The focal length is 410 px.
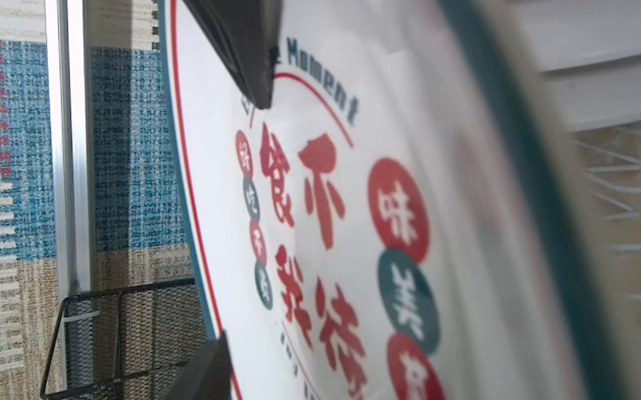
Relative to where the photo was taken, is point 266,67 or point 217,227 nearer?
point 266,67

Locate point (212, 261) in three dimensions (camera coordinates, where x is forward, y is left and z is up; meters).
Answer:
(0.196, 0.048, -0.024)

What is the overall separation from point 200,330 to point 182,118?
1.450 feet

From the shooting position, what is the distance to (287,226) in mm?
126

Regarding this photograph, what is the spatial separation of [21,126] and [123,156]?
9.5 cm

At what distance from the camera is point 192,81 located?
0.170 m

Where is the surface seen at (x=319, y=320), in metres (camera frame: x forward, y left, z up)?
(0.119, 0.000, -0.030)

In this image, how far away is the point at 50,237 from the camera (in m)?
0.469

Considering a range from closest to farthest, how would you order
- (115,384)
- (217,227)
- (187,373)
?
(187,373) → (217,227) → (115,384)

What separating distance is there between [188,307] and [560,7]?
0.526 meters

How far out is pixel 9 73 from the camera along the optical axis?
1.304ft

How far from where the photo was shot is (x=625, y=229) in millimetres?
268

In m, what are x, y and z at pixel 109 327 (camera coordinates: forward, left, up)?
(0.479, 0.224, -0.122)

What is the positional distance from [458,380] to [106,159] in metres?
0.469

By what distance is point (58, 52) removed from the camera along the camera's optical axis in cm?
36.1

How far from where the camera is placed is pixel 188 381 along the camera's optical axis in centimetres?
8.7

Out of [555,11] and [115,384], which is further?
[115,384]

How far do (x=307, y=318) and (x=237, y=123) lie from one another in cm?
6.9

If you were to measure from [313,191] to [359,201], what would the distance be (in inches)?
0.86

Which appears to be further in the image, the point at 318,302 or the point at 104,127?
the point at 104,127

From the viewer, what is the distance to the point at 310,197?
10.7cm

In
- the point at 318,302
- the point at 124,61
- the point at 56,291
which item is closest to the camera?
the point at 318,302

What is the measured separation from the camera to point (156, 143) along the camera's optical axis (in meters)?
0.469
